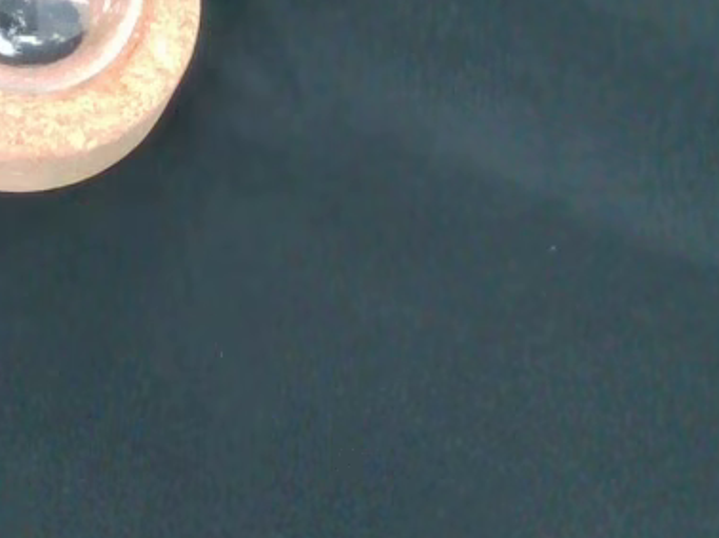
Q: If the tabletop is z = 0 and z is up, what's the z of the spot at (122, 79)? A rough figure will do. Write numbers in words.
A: Three centimetres.
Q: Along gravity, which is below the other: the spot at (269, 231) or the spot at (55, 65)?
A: The spot at (269, 231).
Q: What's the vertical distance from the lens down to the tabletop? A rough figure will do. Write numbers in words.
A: Twenty-seven centimetres.
